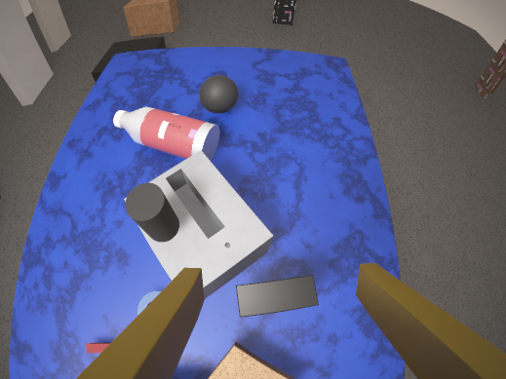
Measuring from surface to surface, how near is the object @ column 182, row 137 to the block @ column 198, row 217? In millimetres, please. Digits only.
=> 12
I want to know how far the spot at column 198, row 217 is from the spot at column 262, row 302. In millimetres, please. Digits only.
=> 143
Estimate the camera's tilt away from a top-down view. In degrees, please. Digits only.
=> 28
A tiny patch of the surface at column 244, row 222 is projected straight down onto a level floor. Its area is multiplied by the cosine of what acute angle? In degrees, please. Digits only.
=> 0
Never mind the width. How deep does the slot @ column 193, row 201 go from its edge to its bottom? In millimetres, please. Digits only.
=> 37
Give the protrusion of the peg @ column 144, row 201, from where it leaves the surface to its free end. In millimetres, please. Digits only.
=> 61
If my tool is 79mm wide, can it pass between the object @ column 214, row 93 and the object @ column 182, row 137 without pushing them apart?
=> No.
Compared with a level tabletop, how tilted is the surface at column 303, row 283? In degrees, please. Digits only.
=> 0
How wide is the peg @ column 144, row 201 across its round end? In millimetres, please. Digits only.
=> 37
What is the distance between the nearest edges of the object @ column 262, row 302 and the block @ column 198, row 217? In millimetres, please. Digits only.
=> 20
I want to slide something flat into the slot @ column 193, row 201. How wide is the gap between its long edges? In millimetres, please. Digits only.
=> 22
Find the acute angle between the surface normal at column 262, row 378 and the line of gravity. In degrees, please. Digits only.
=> 0
